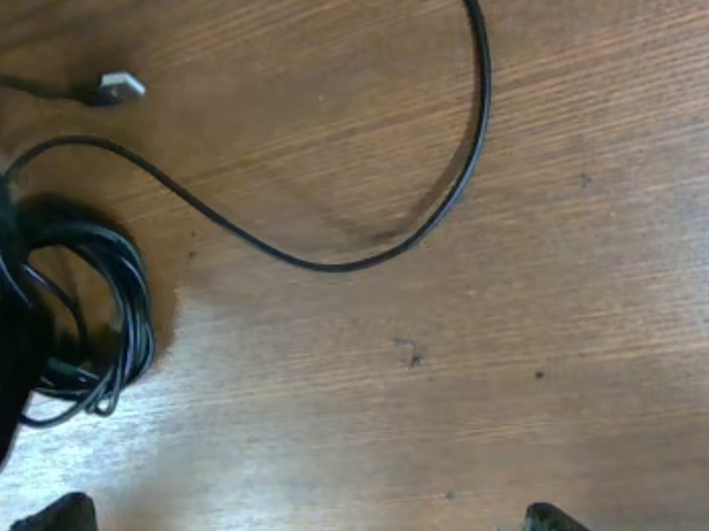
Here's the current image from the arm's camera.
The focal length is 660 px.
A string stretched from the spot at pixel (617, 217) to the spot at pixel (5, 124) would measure 256 mm.
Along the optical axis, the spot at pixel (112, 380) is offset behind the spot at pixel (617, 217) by 68 mm.
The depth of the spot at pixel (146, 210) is 281 mm.
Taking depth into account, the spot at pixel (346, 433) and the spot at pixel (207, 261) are 99 mm apart.
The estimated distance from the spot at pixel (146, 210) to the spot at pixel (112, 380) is 86 mm.
